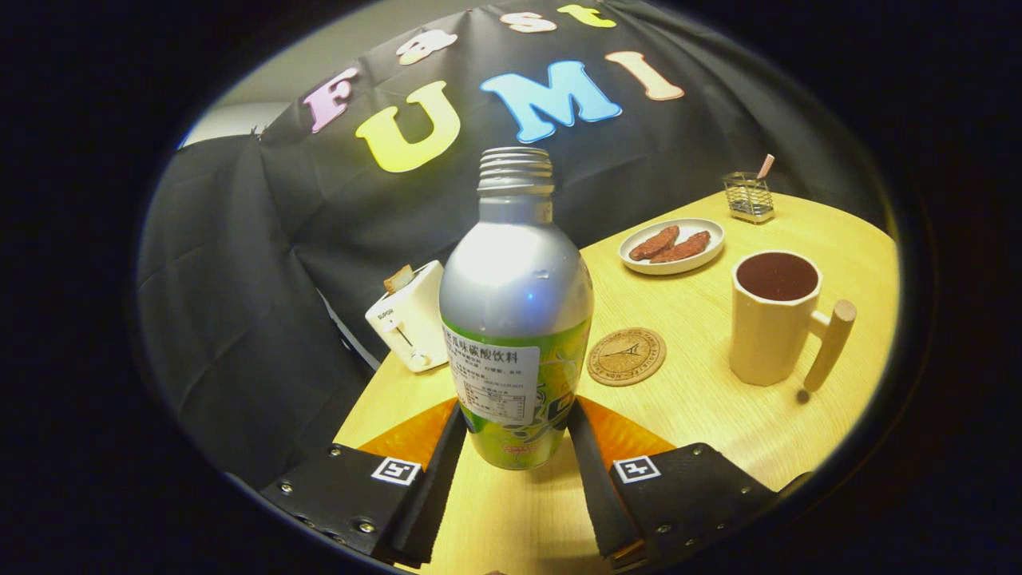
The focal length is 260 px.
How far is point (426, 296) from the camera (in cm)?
38.1
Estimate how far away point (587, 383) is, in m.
0.271
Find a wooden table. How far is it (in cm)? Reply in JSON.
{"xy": [718, 415], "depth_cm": 15.0}
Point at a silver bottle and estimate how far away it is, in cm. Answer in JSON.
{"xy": [516, 295], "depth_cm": 7.7}
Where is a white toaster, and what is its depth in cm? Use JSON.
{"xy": [411, 318], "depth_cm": 36.9}
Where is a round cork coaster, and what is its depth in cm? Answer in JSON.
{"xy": [627, 356], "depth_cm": 27.4}
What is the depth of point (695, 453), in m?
0.061
